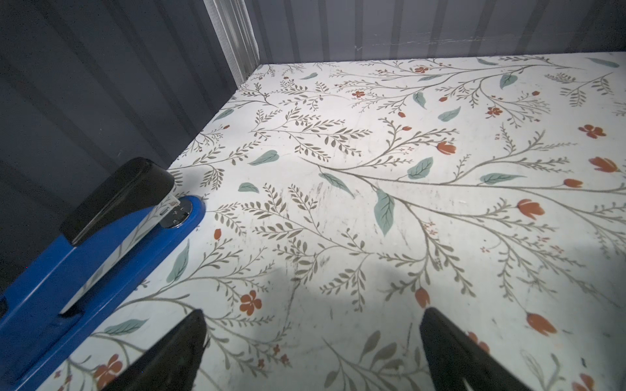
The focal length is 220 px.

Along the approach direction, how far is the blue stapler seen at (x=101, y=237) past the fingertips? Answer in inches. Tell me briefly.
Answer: 2.1 inches from the fingertips.
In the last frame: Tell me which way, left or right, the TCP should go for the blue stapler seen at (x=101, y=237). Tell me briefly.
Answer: Going by the photo, left.
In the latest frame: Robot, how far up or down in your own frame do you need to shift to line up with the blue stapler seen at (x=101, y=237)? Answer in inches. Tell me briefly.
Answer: Moving 0.1 inches up aligns it.
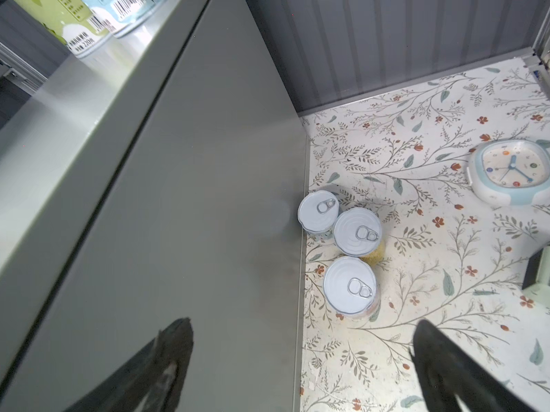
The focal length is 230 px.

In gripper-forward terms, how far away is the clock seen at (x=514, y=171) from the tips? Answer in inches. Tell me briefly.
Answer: Still 10.2 inches.
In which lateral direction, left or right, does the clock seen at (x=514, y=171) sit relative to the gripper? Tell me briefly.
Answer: From what I can see, right.
